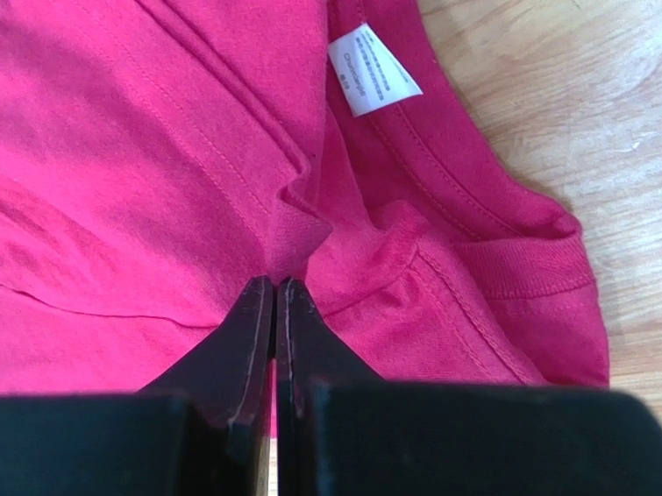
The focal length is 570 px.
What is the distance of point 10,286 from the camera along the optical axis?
271 millimetres

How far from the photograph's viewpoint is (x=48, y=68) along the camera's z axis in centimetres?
20.8

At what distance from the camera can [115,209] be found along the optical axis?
0.213 meters

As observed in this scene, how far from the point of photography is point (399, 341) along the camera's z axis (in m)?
0.203

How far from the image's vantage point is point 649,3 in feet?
0.523

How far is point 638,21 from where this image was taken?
16.2 centimetres

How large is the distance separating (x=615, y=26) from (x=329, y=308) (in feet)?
0.401

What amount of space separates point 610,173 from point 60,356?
0.865ft

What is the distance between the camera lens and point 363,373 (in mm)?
85

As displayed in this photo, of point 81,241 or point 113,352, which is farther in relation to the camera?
point 113,352

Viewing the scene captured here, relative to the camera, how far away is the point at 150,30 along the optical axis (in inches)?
7.65

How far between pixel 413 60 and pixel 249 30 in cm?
5.5

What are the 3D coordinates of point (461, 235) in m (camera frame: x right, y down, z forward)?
(0.043, -0.004, 0.193)

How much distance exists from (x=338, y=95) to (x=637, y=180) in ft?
0.308

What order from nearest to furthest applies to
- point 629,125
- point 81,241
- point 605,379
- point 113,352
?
point 629,125, point 605,379, point 81,241, point 113,352

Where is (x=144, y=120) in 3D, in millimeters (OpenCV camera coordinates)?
(-70, -48, 205)

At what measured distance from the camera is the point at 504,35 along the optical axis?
0.173 meters

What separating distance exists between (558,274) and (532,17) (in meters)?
0.079

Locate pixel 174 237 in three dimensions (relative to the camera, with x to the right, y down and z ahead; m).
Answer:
(-0.059, -0.004, 0.210)

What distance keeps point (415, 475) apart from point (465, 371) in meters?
0.172

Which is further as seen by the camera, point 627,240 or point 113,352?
point 113,352

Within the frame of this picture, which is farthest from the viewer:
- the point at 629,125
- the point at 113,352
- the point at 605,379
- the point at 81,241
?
the point at 113,352
